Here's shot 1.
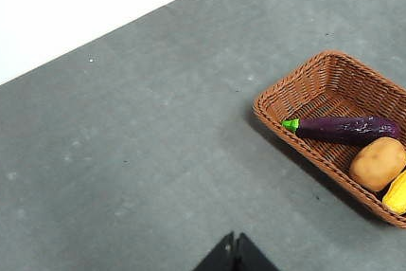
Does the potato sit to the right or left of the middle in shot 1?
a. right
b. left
a.

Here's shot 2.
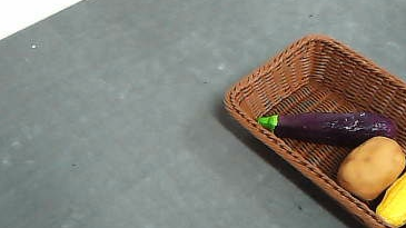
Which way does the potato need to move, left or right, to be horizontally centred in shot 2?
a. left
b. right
a.

